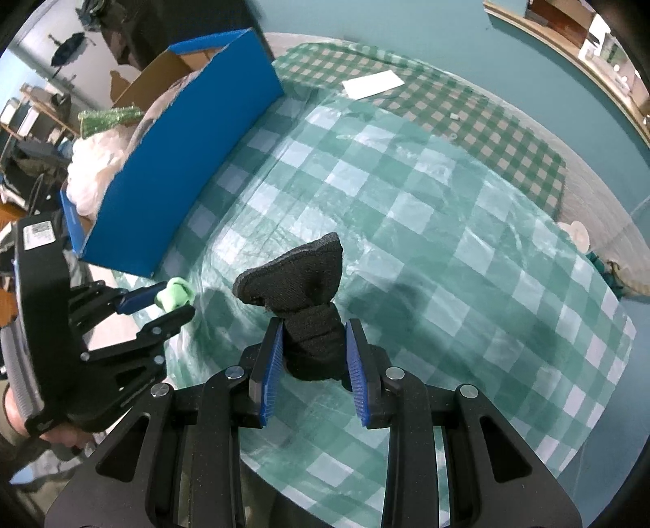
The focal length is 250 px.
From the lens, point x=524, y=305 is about 164mm away.
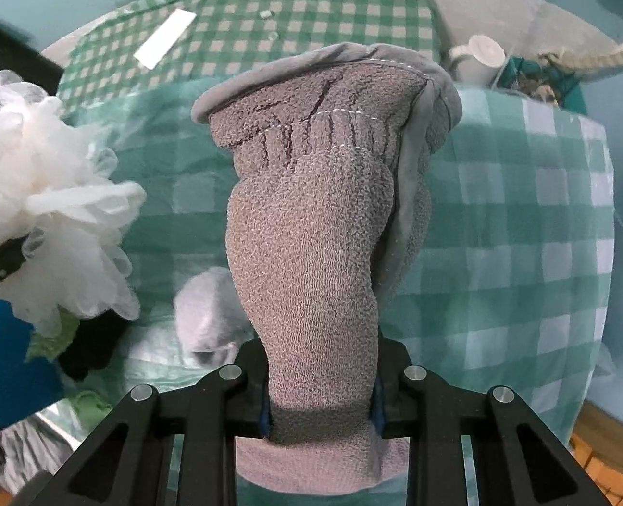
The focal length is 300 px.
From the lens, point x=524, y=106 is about 177mm away.
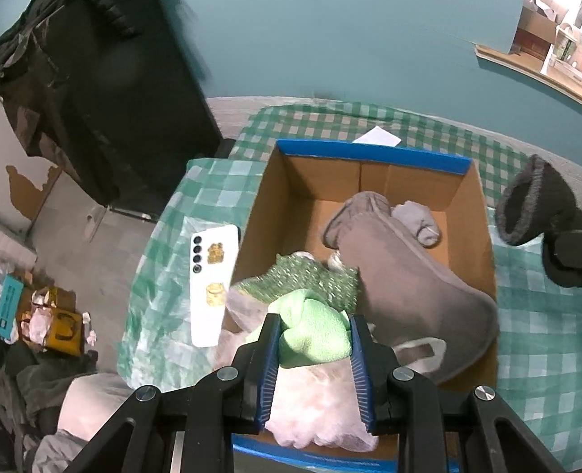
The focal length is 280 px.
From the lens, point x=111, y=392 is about 616mm away.
